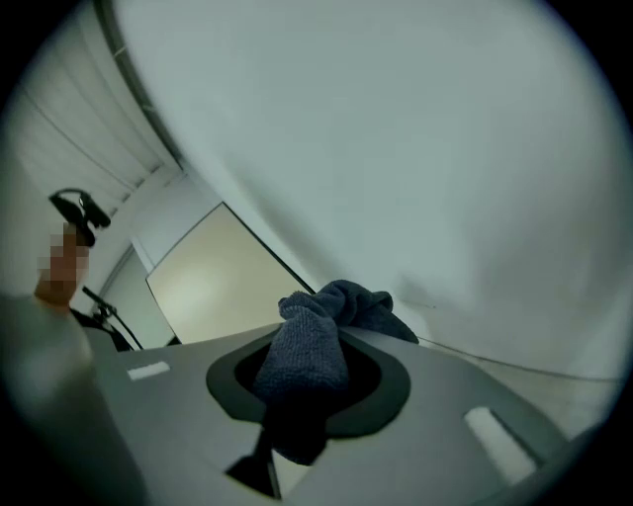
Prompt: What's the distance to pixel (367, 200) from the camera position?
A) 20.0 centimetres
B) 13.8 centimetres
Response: B) 13.8 centimetres

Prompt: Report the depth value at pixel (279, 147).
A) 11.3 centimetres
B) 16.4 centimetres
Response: B) 16.4 centimetres

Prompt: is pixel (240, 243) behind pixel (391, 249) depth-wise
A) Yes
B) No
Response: A) Yes

